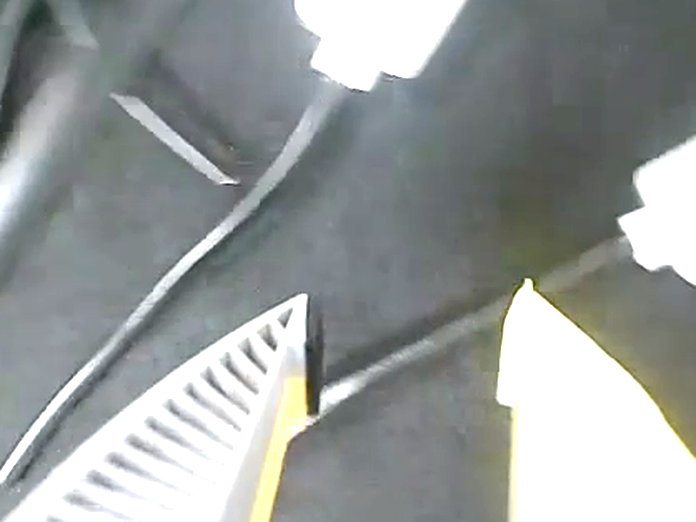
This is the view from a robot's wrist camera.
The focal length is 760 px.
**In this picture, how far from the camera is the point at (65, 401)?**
Close to 19.3 cm.

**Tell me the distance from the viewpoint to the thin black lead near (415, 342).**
Depth: 18.8 cm.

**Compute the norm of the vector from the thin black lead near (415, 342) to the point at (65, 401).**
approx 8.8 cm

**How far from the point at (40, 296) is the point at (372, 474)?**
Best guess: 9.3 cm.

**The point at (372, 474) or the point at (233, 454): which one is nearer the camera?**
The point at (233, 454) is the nearer one.

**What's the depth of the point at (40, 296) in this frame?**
That's 19.1 cm.

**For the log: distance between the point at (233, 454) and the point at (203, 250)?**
Best guess: 9.6 cm.

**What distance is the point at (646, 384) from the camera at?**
That's 18.6 cm.

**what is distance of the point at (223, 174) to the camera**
About 18.1 cm from the camera.

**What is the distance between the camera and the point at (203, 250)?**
I'd say 18.4 cm.

